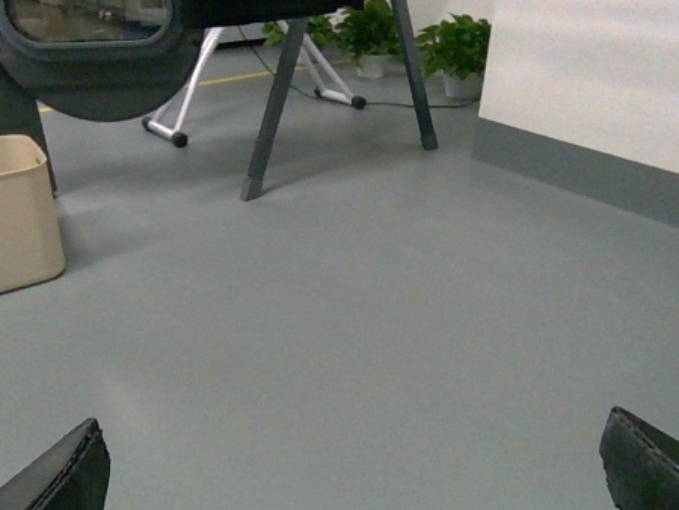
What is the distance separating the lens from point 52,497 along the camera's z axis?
0.249 ft

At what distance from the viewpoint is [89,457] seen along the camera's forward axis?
8.8 centimetres

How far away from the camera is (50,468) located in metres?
0.080

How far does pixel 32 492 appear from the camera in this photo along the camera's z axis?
0.245ft
